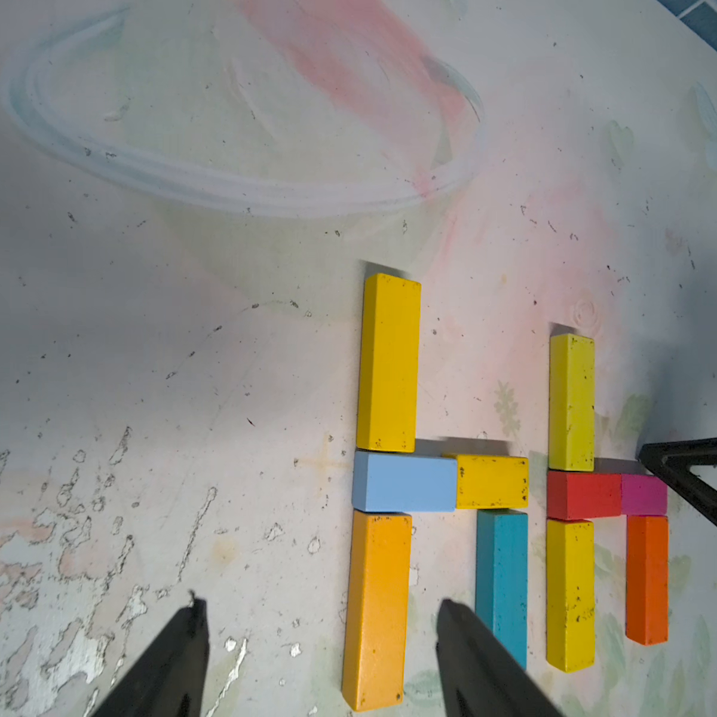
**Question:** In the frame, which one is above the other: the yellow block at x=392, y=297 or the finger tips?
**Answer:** The yellow block at x=392, y=297

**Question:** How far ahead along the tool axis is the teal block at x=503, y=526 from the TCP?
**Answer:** 119 mm

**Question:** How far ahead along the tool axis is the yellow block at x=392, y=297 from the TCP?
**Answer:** 152 mm

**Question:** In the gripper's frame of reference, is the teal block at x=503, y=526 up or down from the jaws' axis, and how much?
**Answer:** Down 98 mm

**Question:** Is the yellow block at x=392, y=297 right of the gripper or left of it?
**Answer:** Right

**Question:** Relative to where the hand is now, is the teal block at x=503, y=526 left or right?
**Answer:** Right

